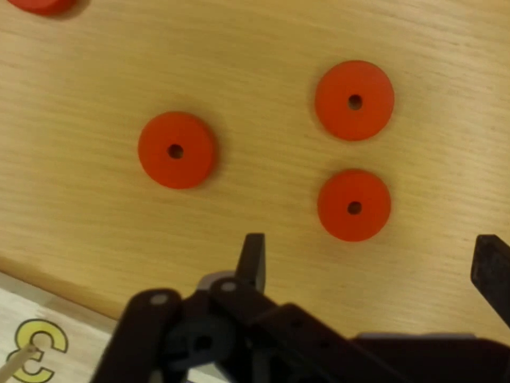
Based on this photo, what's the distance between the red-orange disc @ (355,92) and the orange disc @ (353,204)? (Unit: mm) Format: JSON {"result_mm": 55}
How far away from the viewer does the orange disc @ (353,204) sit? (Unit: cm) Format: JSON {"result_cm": 19.8}
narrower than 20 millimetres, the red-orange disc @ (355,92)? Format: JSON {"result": false}
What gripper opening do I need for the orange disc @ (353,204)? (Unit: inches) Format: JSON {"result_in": 1.4}
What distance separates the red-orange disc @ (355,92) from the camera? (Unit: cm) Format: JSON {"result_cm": 18.2}
